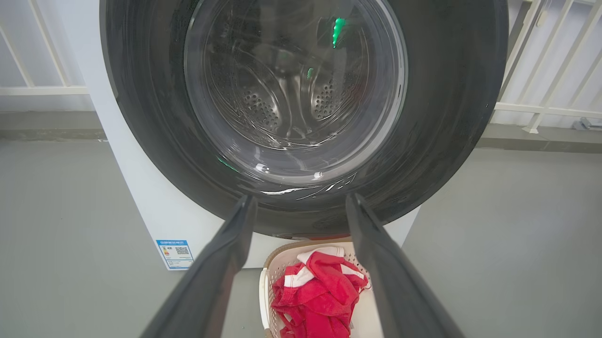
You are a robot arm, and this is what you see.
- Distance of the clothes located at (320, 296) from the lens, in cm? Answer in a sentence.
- Seen from the camera, the clothes located at (320, 296) lies at a depth of 43.9 cm.
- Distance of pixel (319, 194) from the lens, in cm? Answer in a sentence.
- Seen from the camera, pixel (319, 194) lies at a depth of 41.8 cm.
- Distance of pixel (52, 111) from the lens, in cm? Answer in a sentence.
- Seen from the camera, pixel (52, 111) lies at a depth of 107.5 cm.
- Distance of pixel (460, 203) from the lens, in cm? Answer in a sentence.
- Seen from the camera, pixel (460, 203) lies at a depth of 85.9 cm.
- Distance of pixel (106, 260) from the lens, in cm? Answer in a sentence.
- Seen from the camera, pixel (106, 260) lies at a depth of 61.6 cm.
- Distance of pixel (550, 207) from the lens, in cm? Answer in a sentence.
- Seen from the camera, pixel (550, 207) lies at a depth of 84.3 cm.
